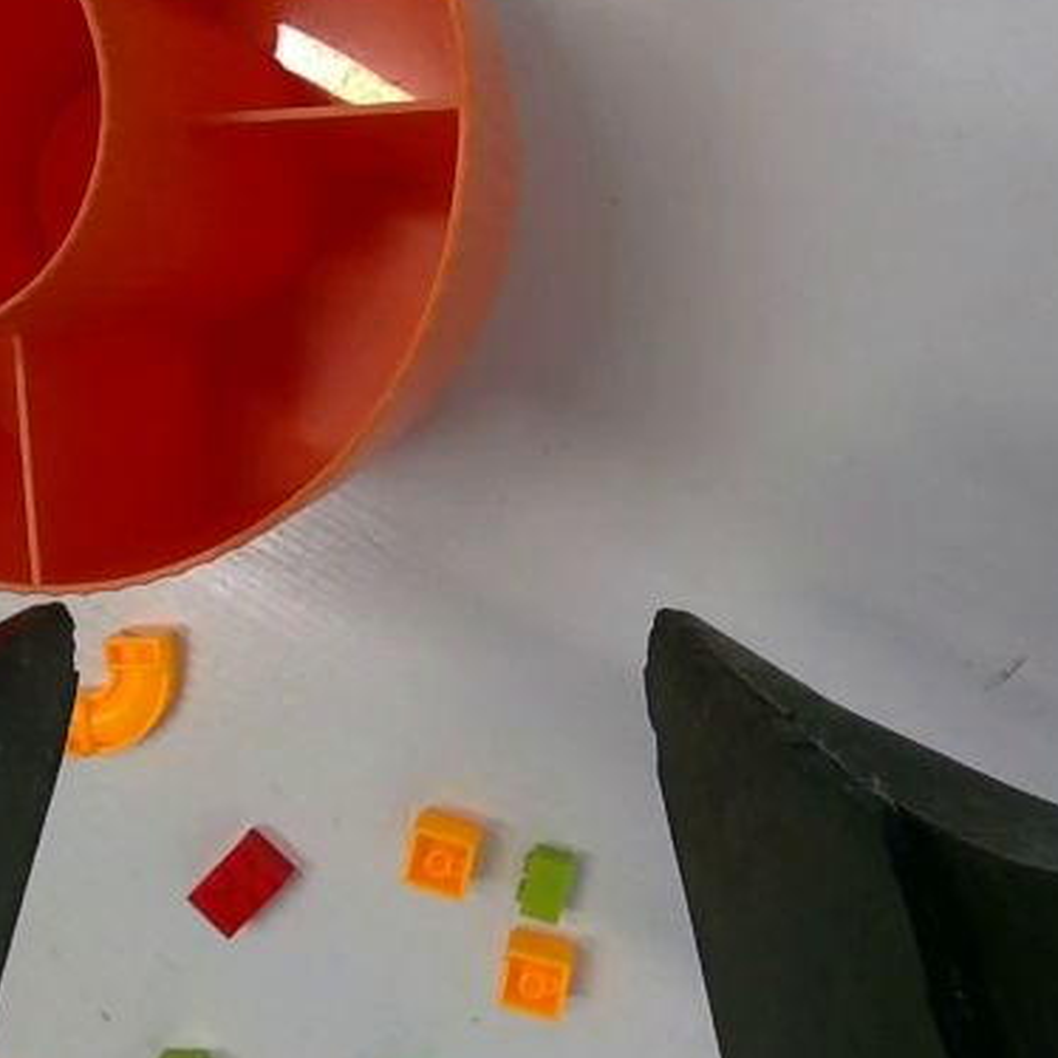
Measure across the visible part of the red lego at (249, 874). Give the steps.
Real span ≈ 2.6 cm
Edges: (207, 917), (275, 849)
Span in the image = √((275 − 207)² + (917 − 849)²) = 96 px
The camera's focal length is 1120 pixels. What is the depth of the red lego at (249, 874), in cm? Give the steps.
Depth = focal length × real span / span in the image = 1120 × 2.6 / 96 = 30.3 cm
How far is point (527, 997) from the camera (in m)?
0.27
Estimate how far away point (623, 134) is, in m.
0.24
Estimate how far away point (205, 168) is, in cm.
17.0
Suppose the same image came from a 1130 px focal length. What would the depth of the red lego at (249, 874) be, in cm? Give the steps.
Depth = focal length × real span / span in the image = 1130 × 2.6 / 96 = 30.6 cm
